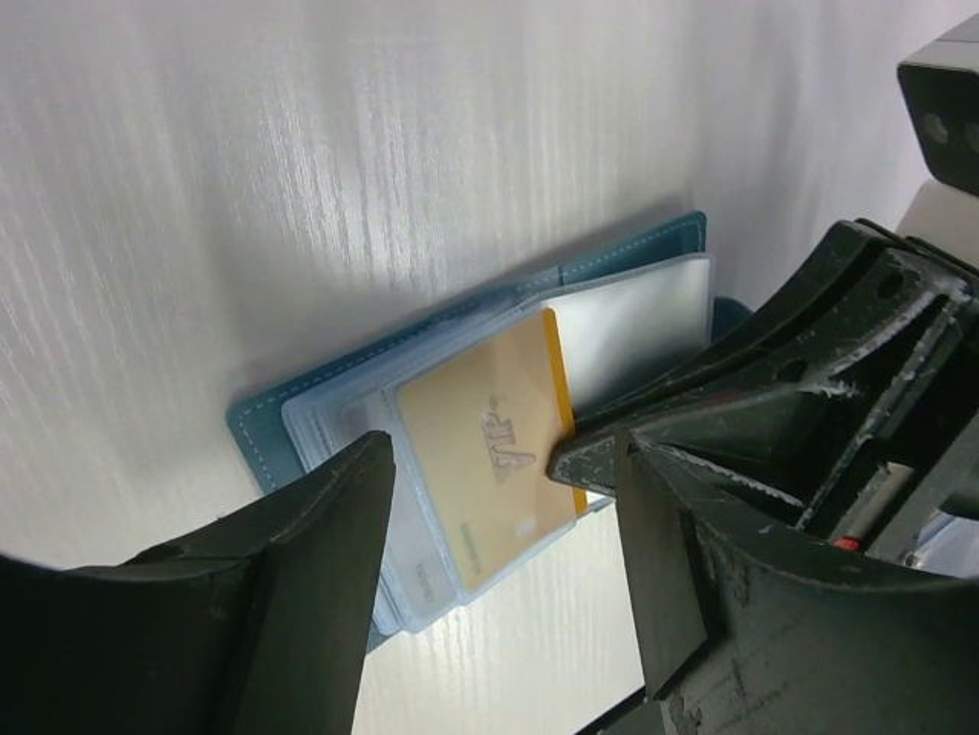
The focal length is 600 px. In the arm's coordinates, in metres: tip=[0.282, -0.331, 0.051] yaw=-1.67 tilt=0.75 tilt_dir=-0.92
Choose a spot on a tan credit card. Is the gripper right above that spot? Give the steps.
Tan credit card: at (487, 417)
Where the gripper would land: (455, 410)
Offset right in the image ≈ 0.010 m
Offset up in the image ≈ -0.004 m
Image right, in the arm's axes = (cos(yaw), sin(yaw)) = (cos(-1.67), sin(-1.67)) = (-0.099, -0.995)
Image up, in the arm's axes = (-sin(yaw), cos(yaw)) = (0.995, -0.099)
Move = offset right * image right + offset up * image up = 0.010 * (-0.099, -0.995) + (-0.004) * (0.995, -0.099) = (-0.005, -0.010) m
Target = tip + move = (0.282, -0.331) + (-0.005, -0.010) = (0.277, -0.341) m
Distance to move = sqrt((-0.005)^2 + (-0.010)^2) = 0.011 m
Lined up (within 0.02 m)? 0.011 < 0.02, so yes
